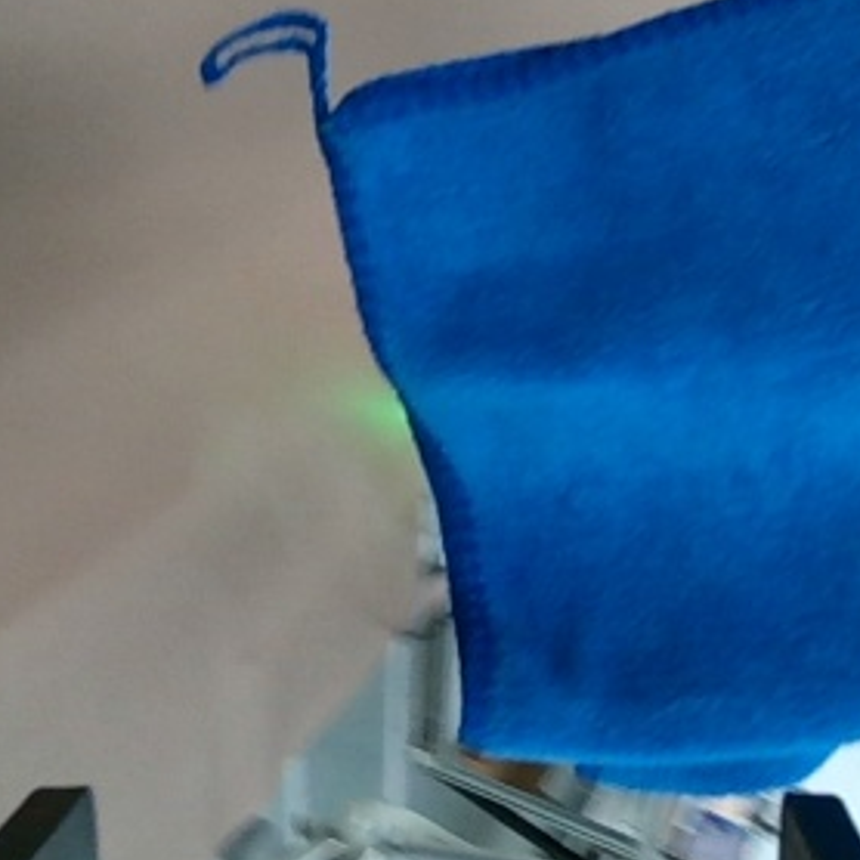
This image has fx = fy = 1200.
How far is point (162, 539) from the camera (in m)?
0.742
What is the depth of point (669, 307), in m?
0.179
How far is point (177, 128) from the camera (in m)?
0.654
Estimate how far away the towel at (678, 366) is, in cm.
19.0
